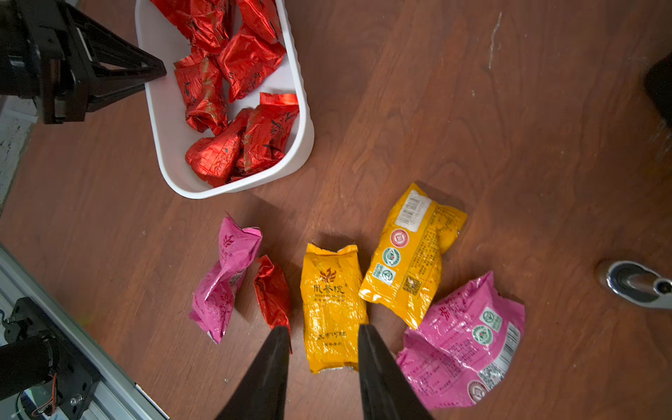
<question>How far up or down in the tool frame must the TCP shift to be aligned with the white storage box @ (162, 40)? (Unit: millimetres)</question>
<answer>You'd move 130 millimetres up.</answer>
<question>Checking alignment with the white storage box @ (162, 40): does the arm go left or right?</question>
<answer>I'd say left.</answer>
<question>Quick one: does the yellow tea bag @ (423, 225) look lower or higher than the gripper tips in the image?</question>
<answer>The yellow tea bag @ (423, 225) is higher in the image.</answer>
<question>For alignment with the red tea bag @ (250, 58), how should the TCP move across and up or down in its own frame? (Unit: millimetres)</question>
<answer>You'd move 89 millimetres to the left and 109 millimetres up.</answer>
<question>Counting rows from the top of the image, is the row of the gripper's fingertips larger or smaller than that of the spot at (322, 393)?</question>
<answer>The row number is smaller for the gripper's fingertips.</answer>
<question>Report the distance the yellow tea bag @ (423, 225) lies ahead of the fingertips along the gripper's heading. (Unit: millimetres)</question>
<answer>Around 108 millimetres forward.</answer>
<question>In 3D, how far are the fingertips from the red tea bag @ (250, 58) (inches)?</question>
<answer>That's about 11.2 inches.</answer>
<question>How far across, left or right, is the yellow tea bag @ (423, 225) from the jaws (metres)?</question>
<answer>Best guess: 0.079 metres to the right.</answer>
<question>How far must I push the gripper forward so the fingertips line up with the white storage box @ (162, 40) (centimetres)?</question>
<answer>Roughly 27.4 centimetres.</answer>
